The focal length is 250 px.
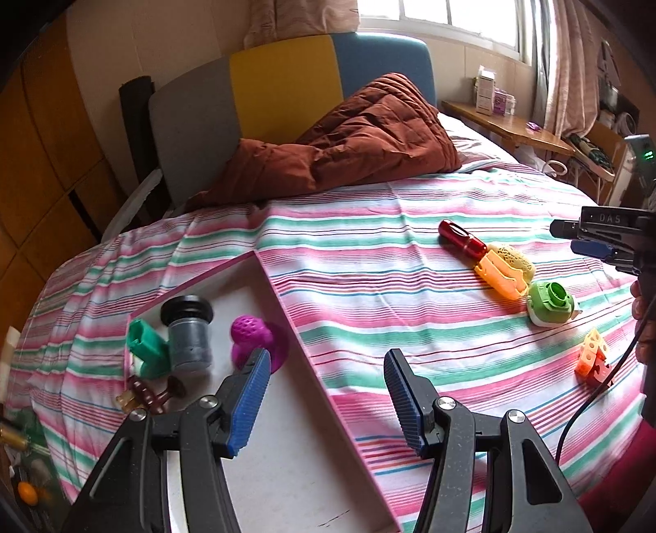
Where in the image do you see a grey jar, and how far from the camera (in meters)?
(189,336), 0.199 meters

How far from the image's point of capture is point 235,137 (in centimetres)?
76.0

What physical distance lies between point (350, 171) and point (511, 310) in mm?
311

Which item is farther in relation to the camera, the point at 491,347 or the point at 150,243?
the point at 150,243

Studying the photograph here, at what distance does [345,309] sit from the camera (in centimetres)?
25.2

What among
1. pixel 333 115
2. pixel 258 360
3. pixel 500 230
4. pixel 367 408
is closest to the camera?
pixel 258 360

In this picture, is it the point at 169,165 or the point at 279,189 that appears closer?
the point at 279,189

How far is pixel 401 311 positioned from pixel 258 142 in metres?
0.333

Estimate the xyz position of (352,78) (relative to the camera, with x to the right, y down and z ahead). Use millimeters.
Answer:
(94, -728, 654)

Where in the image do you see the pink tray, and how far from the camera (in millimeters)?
(294, 424), 181 millimeters

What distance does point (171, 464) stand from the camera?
0.519ft

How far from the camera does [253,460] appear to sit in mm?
163

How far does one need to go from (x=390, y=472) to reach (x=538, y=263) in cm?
33.3

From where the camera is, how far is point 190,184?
85.6 cm

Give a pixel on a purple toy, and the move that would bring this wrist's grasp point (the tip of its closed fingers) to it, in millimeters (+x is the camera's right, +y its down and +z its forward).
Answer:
(250,336), offset (-61, 5, 65)

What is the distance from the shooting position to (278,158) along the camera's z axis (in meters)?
0.353

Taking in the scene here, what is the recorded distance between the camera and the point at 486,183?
394 millimetres

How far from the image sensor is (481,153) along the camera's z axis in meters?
0.460

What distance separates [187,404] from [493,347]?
0.998 ft

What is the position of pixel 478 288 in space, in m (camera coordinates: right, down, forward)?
(0.177, 0.001, 0.254)
